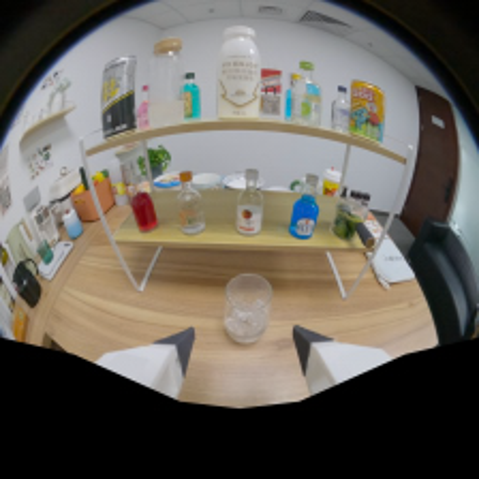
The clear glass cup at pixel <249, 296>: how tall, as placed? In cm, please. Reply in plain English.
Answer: In this pose, the height of the clear glass cup at pixel <249, 296> is 13.5 centimeters.
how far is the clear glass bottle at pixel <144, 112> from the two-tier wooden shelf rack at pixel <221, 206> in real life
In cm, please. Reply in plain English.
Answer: From the two-tier wooden shelf rack at pixel <221, 206> to the clear glass bottle at pixel <144, 112> it is 24.8 centimeters.
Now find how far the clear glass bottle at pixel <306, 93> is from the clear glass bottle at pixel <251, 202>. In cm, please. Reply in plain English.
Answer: Taking depth into account, the clear glass bottle at pixel <251, 202> and the clear glass bottle at pixel <306, 93> are 16.7 centimeters apart.
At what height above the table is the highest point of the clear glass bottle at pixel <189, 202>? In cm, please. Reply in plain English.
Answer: Measured up from the table, the highest point of the clear glass bottle at pixel <189, 202> is at 24.8 centimeters.
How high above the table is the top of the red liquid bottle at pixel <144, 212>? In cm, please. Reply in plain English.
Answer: The top of the red liquid bottle at pixel <144, 212> is 22.6 centimeters above the table.
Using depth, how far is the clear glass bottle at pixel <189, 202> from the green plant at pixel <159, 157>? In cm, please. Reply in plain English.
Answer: The distance separating the clear glass bottle at pixel <189, 202> and the green plant at pixel <159, 157> is roughly 130.9 centimeters.
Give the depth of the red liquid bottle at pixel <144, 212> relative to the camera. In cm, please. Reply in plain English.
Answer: From the lens, the red liquid bottle at pixel <144, 212> is about 27.1 centimeters away.
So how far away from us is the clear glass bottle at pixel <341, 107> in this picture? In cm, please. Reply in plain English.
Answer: Along the camera's viewing axis, the clear glass bottle at pixel <341, 107> is 22.1 centimeters out.
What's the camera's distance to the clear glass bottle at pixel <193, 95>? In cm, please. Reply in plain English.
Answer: The image puts the clear glass bottle at pixel <193, 95> at a depth of 23.8 centimeters.
